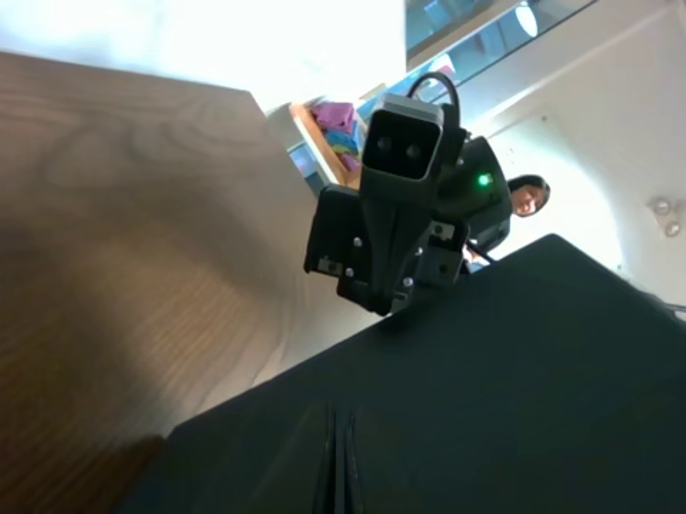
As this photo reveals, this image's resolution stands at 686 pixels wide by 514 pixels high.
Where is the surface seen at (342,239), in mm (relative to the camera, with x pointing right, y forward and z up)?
(-1, 309, 12)

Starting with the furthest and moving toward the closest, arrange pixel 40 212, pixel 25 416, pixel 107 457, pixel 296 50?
1. pixel 296 50
2. pixel 40 212
3. pixel 107 457
4. pixel 25 416

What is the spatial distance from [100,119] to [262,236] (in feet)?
0.836

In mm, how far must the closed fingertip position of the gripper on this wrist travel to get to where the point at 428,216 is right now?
209

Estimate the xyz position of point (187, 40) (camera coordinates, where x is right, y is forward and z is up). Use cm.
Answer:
(-19.1, 56.5, 26.6)

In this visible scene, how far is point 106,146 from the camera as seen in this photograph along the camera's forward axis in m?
0.411

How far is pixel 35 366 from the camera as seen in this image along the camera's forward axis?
248mm

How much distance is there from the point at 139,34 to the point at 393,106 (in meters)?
0.344

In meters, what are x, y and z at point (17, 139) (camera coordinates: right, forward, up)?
(-0.228, 0.319, 0.083)

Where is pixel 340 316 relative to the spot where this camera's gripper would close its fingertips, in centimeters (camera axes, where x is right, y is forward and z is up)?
(-0.2, 65.5, -6.2)

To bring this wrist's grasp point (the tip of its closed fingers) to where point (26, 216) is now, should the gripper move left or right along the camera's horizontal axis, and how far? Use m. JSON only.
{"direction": "left", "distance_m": 0.201}

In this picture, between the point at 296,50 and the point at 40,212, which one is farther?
the point at 296,50

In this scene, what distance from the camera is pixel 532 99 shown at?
321.1cm

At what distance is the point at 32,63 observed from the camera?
0.375m

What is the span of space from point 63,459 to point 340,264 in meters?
0.192

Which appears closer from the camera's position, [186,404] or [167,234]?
[186,404]

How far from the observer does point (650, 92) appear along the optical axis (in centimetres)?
313.1

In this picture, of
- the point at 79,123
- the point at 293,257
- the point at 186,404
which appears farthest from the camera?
the point at 293,257

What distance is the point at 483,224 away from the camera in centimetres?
36.3

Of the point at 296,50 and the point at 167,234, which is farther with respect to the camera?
the point at 296,50

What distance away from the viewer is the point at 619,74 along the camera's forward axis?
3.120 m

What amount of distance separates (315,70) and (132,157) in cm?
82.6

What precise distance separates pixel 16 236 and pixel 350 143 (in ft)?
4.438

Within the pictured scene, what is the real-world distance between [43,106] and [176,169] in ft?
0.516

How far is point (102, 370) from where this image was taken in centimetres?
28.7

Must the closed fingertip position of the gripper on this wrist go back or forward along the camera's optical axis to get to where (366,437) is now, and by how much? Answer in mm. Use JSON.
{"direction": "back", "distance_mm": 20}

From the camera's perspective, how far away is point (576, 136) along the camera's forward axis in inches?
128.57
